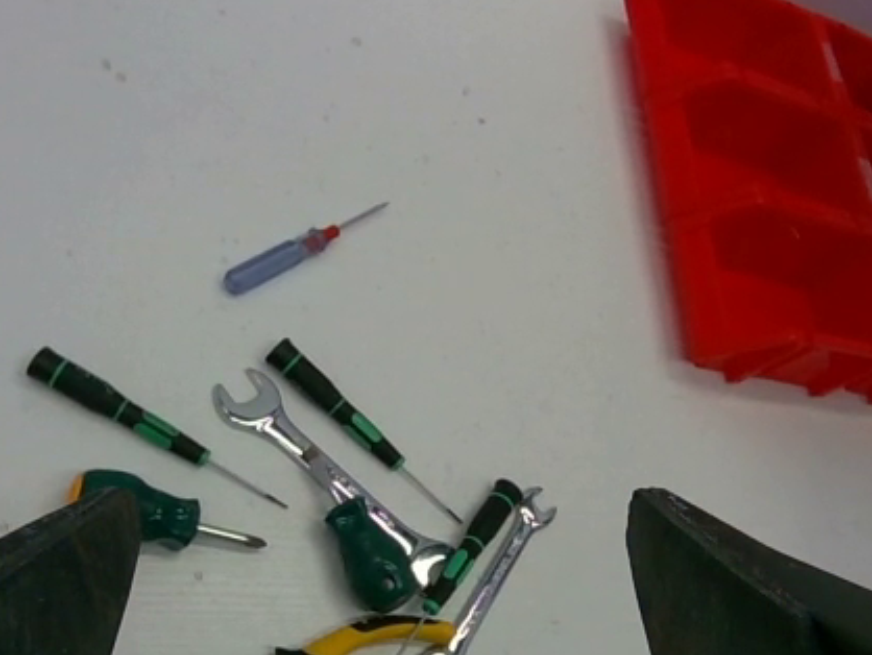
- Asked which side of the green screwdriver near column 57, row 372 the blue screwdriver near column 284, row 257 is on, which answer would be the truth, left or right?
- right
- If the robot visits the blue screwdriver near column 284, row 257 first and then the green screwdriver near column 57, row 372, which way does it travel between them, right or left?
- left
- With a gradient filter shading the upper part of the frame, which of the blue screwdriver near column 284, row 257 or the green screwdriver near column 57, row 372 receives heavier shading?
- the blue screwdriver
